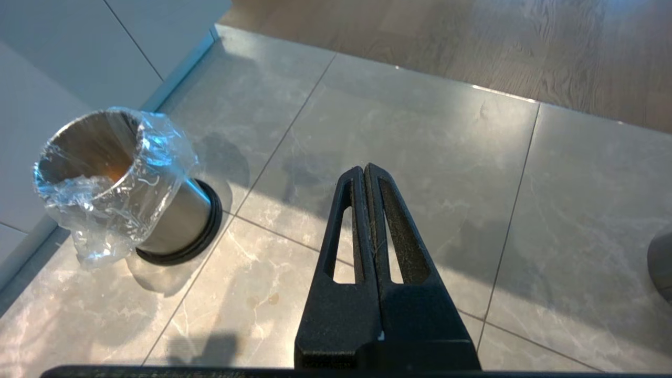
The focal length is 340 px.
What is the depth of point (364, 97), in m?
0.888
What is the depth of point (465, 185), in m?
0.744
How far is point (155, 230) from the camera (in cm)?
64.1
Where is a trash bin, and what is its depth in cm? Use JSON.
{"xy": [119, 193], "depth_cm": 51.4}
